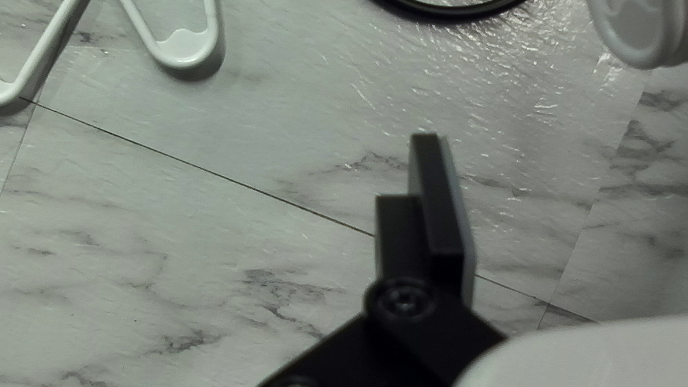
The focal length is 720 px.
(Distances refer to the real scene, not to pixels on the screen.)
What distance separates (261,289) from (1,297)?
13.6cm

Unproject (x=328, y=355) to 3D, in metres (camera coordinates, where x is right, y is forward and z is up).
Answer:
(-0.002, 0.102, -0.023)

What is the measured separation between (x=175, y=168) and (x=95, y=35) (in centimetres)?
7.9

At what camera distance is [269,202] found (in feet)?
1.315

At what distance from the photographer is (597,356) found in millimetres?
75

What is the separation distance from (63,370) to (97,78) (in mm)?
159

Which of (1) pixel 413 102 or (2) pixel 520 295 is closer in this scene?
(1) pixel 413 102

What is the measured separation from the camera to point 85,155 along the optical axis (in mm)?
379

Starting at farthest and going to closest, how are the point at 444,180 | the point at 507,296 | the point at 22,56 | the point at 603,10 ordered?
the point at 507,296, the point at 22,56, the point at 603,10, the point at 444,180

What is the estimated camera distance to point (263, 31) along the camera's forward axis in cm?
38.4

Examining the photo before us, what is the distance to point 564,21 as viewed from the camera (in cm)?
41.2

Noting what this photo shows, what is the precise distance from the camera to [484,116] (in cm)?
41.4

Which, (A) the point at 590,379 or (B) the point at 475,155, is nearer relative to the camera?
(A) the point at 590,379

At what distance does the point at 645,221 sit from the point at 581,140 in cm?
6.7

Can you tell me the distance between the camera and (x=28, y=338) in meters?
0.390

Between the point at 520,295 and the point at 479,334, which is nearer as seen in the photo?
the point at 479,334

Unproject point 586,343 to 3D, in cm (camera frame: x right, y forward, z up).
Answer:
(2.5, 7.6, -1.6)

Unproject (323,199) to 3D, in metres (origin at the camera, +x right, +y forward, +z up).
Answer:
(-0.011, 0.405, -0.003)

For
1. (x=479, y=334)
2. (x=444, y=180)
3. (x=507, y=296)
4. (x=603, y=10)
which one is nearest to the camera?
(x=479, y=334)

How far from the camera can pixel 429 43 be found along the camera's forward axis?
401mm

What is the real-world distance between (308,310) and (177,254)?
80 mm

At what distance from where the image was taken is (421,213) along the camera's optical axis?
118 mm

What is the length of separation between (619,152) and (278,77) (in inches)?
8.19
